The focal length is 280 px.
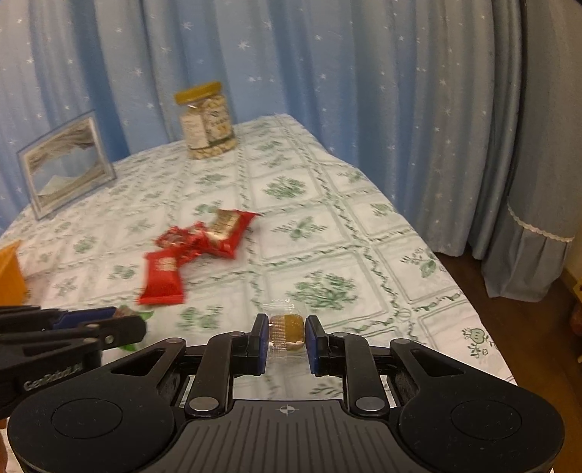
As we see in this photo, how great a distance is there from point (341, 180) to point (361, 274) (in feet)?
0.56

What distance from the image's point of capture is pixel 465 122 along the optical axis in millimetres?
876

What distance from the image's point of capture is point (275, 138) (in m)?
0.53

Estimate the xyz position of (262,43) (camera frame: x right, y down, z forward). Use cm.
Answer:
(-7.1, -50.7, 61.8)

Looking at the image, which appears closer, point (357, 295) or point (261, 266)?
point (357, 295)

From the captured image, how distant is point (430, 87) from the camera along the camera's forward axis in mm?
823

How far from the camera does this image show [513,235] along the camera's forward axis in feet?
2.91

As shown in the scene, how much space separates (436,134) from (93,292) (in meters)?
1.15

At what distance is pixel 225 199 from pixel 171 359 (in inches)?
12.03

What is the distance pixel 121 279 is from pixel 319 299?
21.3 centimetres

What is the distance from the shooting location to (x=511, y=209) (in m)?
0.90

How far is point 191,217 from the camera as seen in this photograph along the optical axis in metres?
0.34

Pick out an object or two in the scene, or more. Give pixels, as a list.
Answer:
- orange container [1,274]
- clear-wrapped brown snack [286,329]

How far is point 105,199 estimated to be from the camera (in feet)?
1.49

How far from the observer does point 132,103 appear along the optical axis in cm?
62.0

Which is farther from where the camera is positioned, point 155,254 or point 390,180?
point 390,180

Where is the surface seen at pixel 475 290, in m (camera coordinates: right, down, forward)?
(0.839, 0.230, 1.079)

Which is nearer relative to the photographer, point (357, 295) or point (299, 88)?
point (357, 295)
